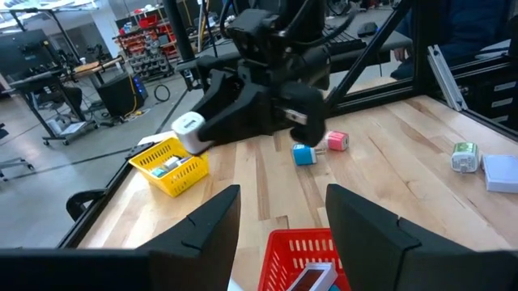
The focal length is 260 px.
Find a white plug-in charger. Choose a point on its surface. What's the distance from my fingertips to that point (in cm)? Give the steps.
Where the fingertips would meet: at (285, 193), depth ≈ 11.0 cm
White plug-in charger: at (186, 126), depth ≈ 25.5 cm
Forward = object depth - fingertip depth = 25.5 - 11.0 = 14.5 cm
Right of the fingertips ≈ -8.3 cm
Down from the fingertips ≈ -4.0 cm
Straight-line distance = √(forward² + right² + down²) = √(14.5² + (-8.3)² + (-4.0)²) = 17.2 cm
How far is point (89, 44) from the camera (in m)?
4.524
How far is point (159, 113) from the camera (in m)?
3.958
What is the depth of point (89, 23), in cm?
446.2
